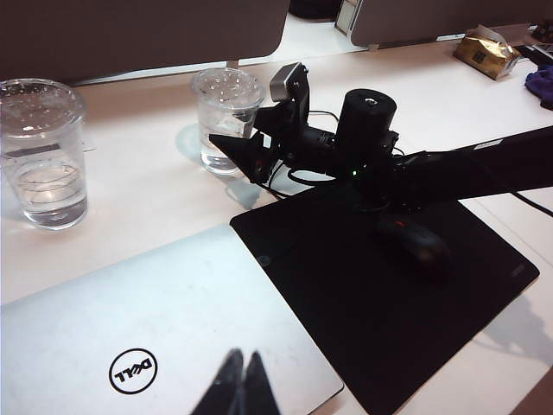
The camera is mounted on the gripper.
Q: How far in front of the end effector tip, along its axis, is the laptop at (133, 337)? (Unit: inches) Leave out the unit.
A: 8
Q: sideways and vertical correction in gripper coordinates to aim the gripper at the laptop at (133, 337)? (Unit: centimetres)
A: left by 13, down by 21
